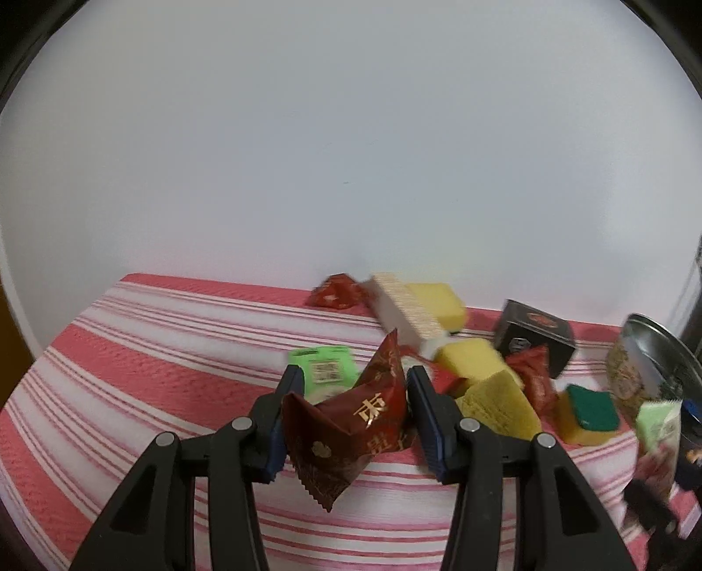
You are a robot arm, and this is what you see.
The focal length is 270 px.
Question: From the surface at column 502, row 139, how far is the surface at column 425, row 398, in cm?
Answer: 29 cm

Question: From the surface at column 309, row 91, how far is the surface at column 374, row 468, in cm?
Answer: 34 cm

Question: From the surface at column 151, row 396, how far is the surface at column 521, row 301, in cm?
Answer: 45 cm

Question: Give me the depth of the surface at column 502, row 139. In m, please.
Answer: 0.23 m

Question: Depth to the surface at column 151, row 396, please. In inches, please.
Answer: 7 in

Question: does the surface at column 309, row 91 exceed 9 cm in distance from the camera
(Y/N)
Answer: Y

